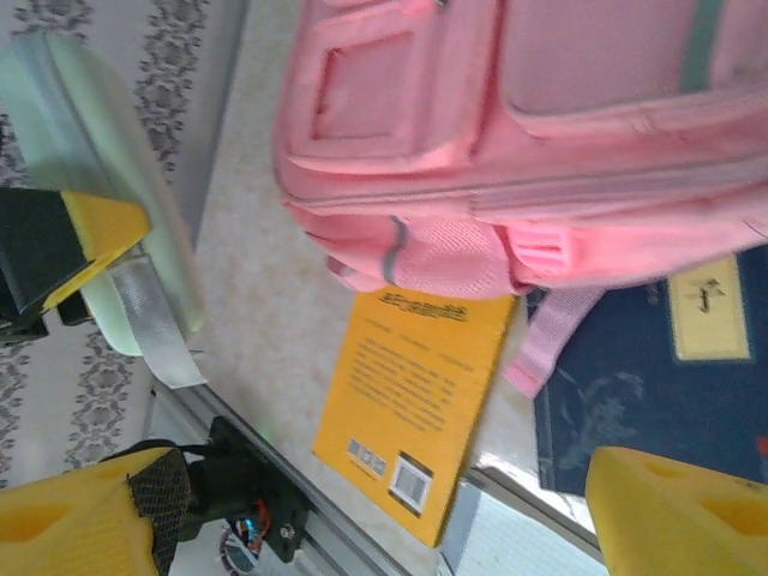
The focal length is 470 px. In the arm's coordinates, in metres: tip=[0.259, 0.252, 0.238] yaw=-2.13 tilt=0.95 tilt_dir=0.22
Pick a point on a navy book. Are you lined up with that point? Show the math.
Navy book: at (639, 387)
Where the gripper would land if it went straight down: (668, 408)
Gap right in the picture ≈ -0.014 m
Gap up in the picture ≈ 0.011 m
Picture right, in the arm's axes = (cos(yaw), sin(yaw)) = (cos(-2.13), sin(-2.13)) = (-0.531, -0.848)
Picture up, in the arm's axes = (-sin(yaw), cos(yaw)) = (0.848, -0.531)
Move = gap right * picture right + gap up * picture up = -0.014 * (-0.531, -0.848) + 0.011 * (0.848, -0.531) = (0.017, 0.006) m
Target = tip + move = (0.259, 0.252) + (0.017, 0.006) = (0.276, 0.258) m
Length of the move = sqrt(0.017^2 + 0.006^2) = 0.018 m
Lined up (within 0.02 m)? 0.018 < 0.02, so yes
